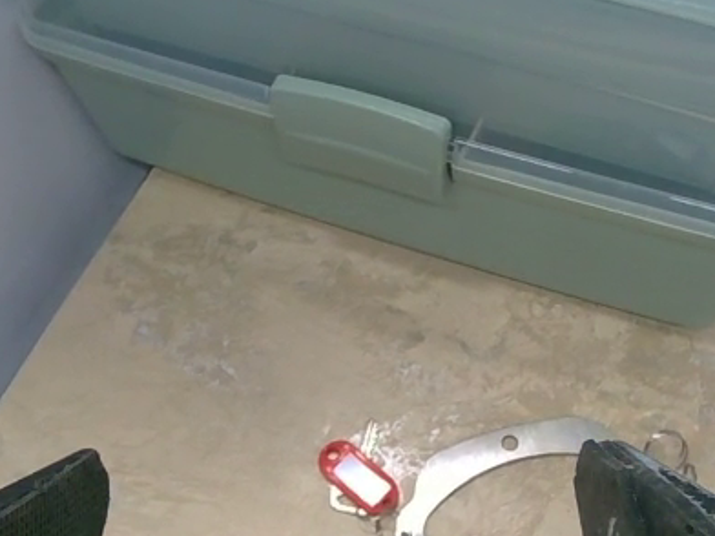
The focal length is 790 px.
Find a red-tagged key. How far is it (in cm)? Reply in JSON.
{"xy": [347, 469], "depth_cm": 41.4}
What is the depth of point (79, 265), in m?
0.499
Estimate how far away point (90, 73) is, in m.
0.439
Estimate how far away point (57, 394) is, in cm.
44.3
